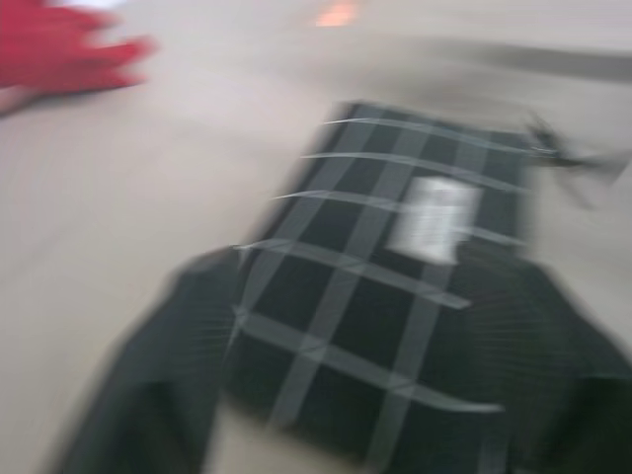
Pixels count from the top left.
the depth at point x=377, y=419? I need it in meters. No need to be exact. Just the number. 0.14
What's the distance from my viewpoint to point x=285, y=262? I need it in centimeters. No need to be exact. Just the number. 20
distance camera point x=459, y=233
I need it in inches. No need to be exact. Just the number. 8
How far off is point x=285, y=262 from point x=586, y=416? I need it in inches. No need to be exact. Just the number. 6
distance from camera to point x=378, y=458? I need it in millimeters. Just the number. 136
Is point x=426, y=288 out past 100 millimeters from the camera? yes
